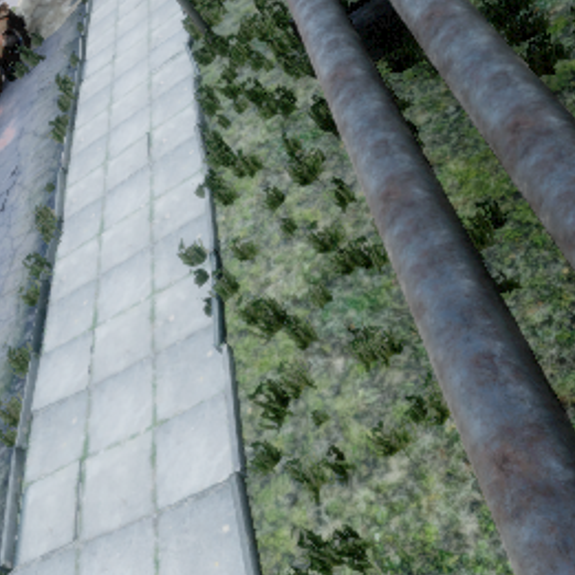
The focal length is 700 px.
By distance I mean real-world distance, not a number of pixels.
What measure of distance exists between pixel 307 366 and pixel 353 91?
8.77 feet

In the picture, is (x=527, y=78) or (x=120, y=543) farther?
(x=120, y=543)

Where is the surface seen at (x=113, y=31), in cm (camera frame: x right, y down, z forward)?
(-416, -613, 1601)

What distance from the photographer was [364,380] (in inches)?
261

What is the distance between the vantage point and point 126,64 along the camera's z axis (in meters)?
14.3

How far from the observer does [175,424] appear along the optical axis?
24.4ft

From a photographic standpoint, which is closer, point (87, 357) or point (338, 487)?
point (338, 487)

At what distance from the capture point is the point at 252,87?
424 inches

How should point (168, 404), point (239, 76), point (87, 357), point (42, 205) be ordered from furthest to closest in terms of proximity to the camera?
1. point (42, 205)
2. point (239, 76)
3. point (87, 357)
4. point (168, 404)

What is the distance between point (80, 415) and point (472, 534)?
15.6ft

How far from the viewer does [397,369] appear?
6.52m

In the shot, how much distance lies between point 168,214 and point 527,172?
18.5ft

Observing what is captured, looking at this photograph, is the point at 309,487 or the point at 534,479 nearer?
the point at 534,479

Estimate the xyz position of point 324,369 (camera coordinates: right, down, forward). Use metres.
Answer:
(0.29, 0.74, 6.91)

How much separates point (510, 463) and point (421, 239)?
1793 millimetres

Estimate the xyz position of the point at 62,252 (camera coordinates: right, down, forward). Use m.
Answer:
(-3.67, -0.57, 10.98)

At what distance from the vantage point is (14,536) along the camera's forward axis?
768 centimetres

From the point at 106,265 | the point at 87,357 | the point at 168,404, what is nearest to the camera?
the point at 168,404

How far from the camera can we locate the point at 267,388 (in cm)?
661

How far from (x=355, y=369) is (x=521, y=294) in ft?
4.93

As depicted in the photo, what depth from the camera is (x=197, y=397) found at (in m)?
7.53

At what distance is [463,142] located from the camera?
7728 mm

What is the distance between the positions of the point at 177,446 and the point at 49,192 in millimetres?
7150
